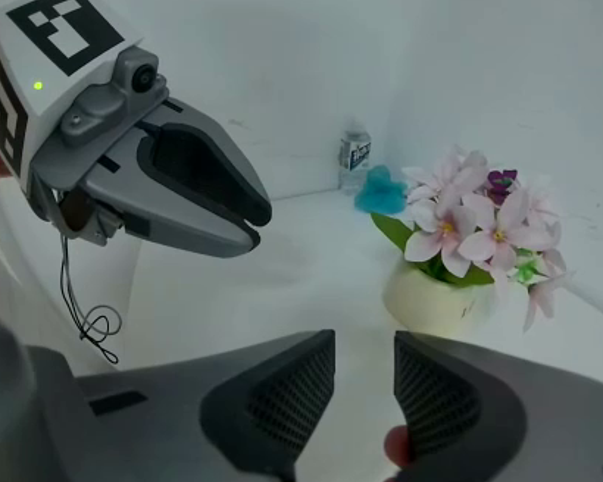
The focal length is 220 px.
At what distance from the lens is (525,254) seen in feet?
0.37

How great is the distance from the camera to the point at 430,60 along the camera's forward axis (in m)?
0.33

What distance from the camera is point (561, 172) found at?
18.4cm

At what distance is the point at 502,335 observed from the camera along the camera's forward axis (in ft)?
0.62

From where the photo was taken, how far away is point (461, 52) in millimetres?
266

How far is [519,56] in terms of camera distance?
6.92 inches

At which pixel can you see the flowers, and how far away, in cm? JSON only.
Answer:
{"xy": [477, 222], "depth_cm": 11.9}

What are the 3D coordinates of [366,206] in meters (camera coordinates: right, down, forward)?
(0.142, -0.077, 0.471)

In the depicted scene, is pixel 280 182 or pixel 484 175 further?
pixel 280 182

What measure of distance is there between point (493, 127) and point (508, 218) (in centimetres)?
31.7

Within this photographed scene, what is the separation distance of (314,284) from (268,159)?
0.30 meters

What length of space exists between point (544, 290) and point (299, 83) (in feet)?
1.70

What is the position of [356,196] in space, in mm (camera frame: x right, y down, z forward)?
(129, -108, 514)

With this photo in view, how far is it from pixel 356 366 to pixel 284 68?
0.51 meters

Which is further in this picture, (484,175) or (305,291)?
(305,291)

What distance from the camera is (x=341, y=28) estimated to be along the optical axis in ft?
1.16

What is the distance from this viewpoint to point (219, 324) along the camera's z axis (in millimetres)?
265

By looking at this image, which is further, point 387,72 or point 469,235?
point 387,72
